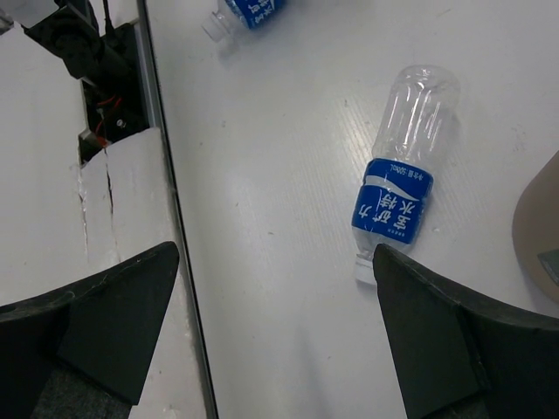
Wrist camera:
To keep the bottle at (x=408, y=148) in the shot while discarding one half, left or right, which half goes?
left
In a right-to-left scan of the image, is the bottle at (x=408, y=148) met after or before the midpoint?
before
